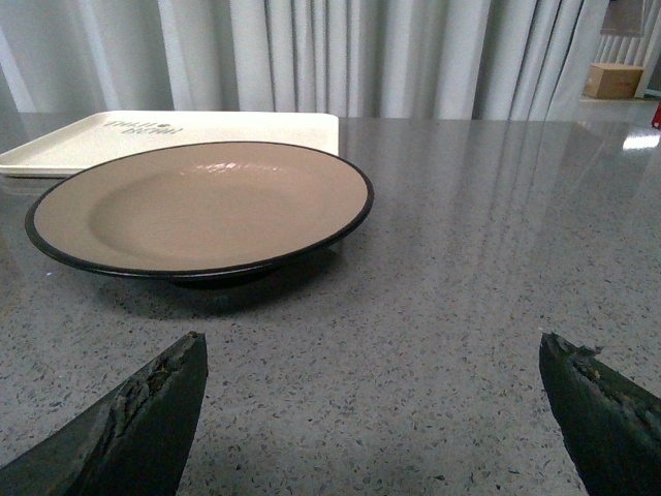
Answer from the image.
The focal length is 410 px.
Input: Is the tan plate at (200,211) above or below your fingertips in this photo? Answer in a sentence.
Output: The tan plate at (200,211) appears above the fingertips in the photo.
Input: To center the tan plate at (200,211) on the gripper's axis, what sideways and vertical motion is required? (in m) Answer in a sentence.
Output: The gripper should go 0.110m to the left and 0.062m down.
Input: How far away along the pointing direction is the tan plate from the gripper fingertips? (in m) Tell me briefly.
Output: Roughly 0.217m ahead of the tips.
